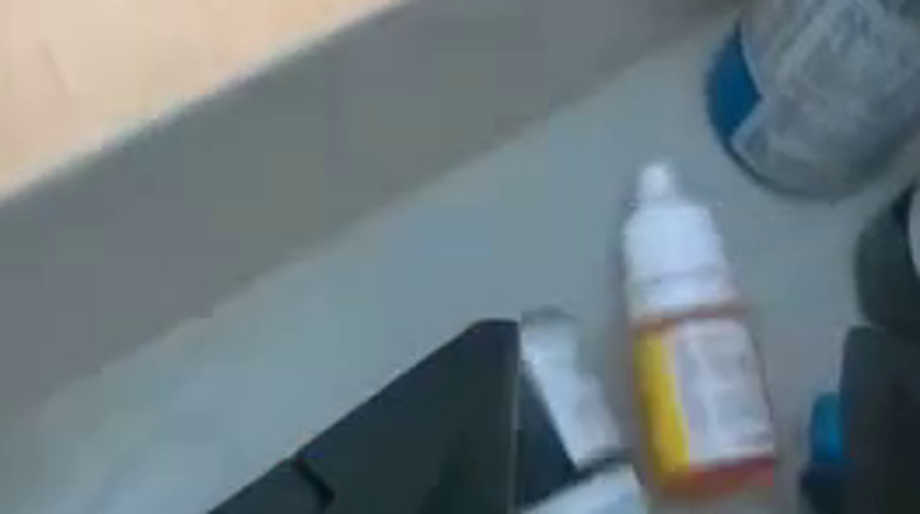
If one arm comes in from the left edge of the photo and another from the right, which arm is nearer to the small bottle seen at x=701, y=393, right or left? -> right
Measured horizontally, which side edge of the photo is a longer distance from the small bottle seen at x=701, y=393: left or right? -> left
